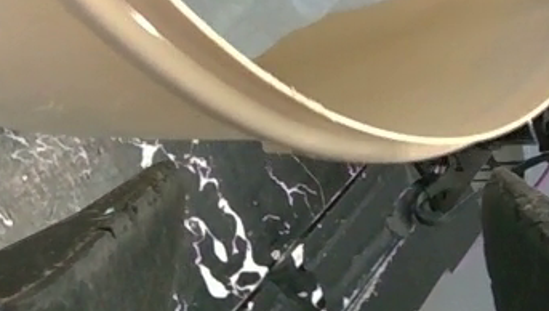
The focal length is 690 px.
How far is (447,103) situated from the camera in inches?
8.03

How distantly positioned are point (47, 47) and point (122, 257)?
0.059 m

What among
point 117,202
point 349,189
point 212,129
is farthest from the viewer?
point 349,189

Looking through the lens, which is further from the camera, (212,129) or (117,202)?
(212,129)

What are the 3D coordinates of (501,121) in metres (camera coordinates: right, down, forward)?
(0.059, -0.009, 0.176)

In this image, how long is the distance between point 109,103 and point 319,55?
0.396ft

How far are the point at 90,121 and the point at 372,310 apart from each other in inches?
13.83

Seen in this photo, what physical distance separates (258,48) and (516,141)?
0.457 metres

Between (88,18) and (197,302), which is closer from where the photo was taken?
(88,18)

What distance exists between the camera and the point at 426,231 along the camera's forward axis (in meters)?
0.536

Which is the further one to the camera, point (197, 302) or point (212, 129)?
point (197, 302)

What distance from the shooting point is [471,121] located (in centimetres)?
18.4

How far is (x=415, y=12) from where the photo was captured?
250 mm

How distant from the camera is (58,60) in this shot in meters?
0.150

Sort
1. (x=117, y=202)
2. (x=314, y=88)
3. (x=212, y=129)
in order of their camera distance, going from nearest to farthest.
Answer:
1. (x=117, y=202)
2. (x=212, y=129)
3. (x=314, y=88)

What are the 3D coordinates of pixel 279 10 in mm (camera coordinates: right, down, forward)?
(1, -32, 151)

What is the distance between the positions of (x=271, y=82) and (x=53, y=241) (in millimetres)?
41

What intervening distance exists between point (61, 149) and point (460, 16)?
21.0cm

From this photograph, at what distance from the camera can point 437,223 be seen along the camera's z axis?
543 millimetres

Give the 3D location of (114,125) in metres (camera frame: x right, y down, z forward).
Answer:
(-0.041, -0.008, 0.184)

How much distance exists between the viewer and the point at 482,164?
0.566m

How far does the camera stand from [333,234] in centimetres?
47.4

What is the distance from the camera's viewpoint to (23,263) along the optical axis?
95 mm
